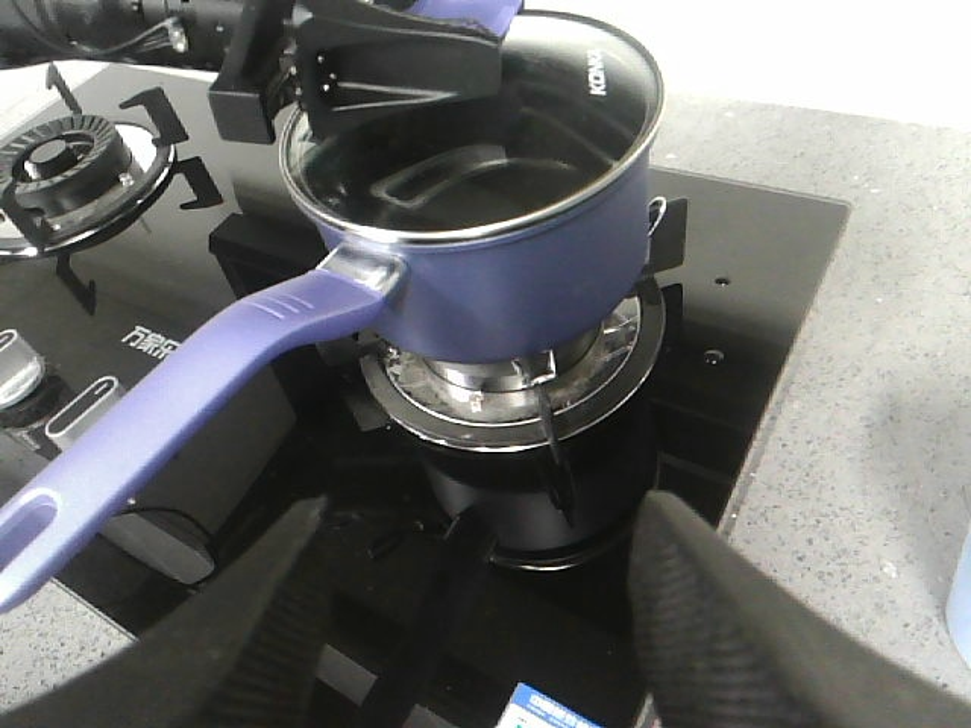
Before approaching the pot near column 483, row 223, the arm must first move 0.001m left and 0.015m up.
The forward distance from the fingertips along the tool axis to the blue side handle near column 58, row 511 is 0.088m.
To line the gripper up with the blue side handle near column 58, row 511, it needs to move 0.123m left.
